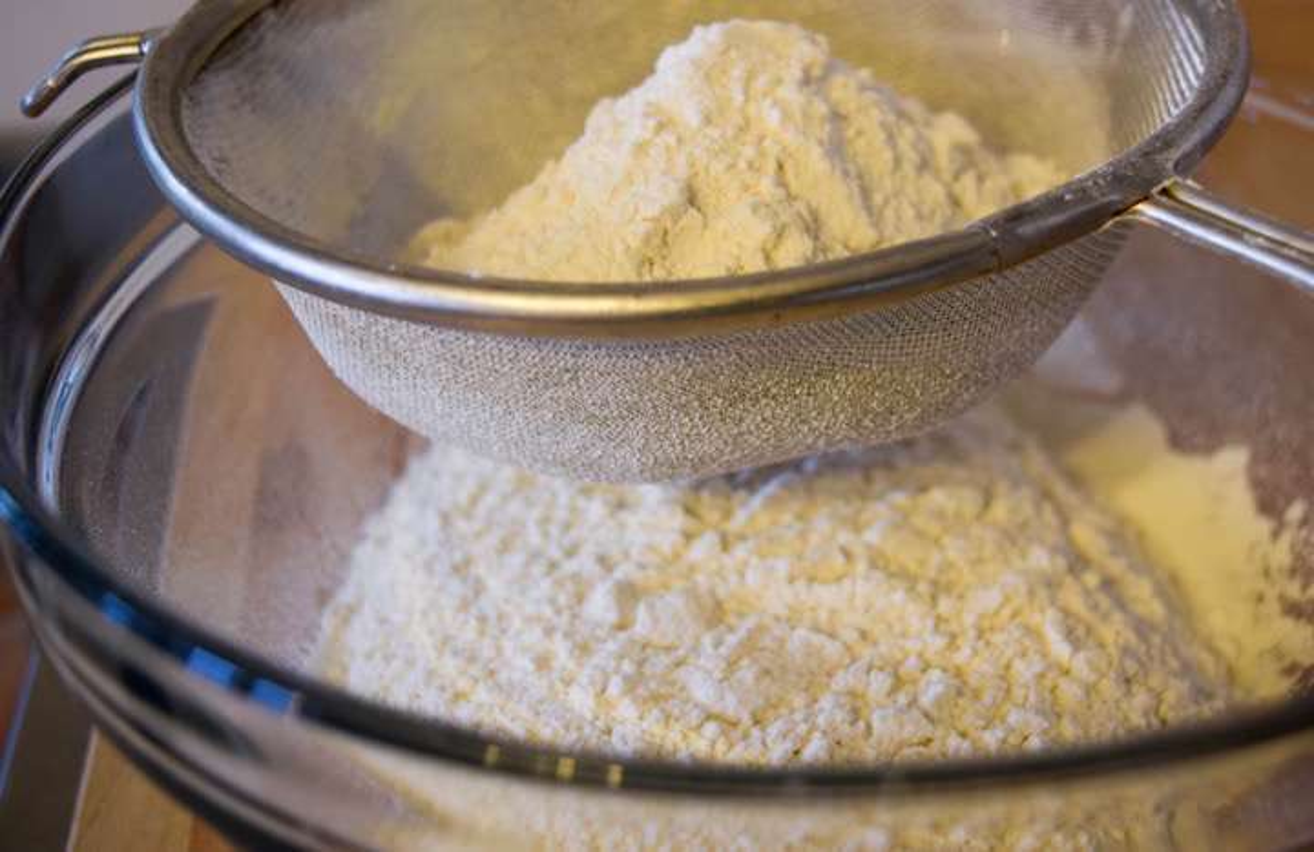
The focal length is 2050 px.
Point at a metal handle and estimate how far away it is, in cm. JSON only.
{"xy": [84, 64], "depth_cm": 35.5}
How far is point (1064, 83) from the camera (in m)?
0.38
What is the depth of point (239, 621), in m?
0.37
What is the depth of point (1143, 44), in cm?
36.9
